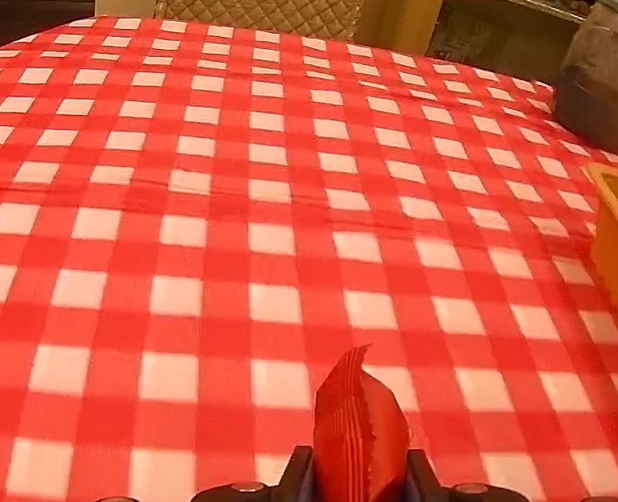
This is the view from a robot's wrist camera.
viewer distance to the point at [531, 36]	1451 mm
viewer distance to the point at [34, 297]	301 mm
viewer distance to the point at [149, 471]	237 mm
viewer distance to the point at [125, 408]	260 mm
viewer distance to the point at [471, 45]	1454 mm
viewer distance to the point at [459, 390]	303 mm
